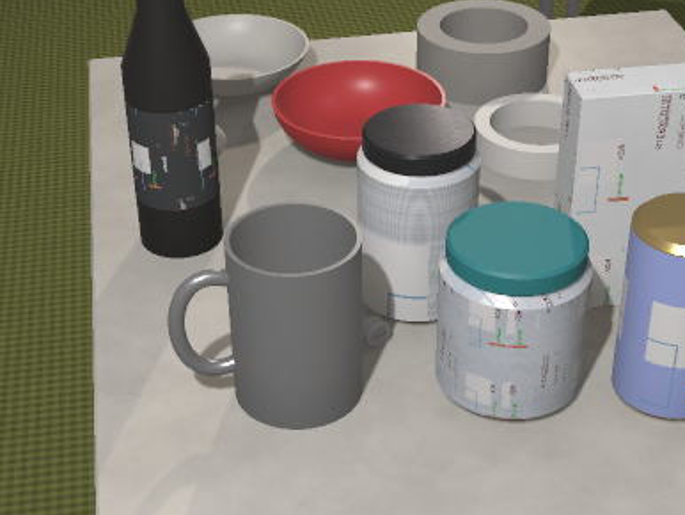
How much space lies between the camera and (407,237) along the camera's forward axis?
0.831 m

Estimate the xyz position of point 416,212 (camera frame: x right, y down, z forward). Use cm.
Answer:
(4.5, -2.8, 82.0)

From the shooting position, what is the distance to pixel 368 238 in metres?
0.852

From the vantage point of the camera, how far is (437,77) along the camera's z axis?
1.135 metres

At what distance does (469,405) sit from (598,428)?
7.7 cm

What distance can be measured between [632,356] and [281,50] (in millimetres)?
533

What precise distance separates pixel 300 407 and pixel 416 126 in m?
0.191

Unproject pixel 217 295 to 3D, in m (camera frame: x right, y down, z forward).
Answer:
(-0.085, 0.026, 0.904)

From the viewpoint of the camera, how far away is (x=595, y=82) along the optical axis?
813 millimetres

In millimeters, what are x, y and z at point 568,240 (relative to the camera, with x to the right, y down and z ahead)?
(129, -10, 762)

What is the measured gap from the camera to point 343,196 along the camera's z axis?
3.315ft

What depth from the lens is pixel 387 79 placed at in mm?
1112

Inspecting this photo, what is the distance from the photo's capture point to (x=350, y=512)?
0.732m

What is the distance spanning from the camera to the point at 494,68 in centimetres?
111.1

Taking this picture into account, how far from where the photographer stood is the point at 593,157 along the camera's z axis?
821mm
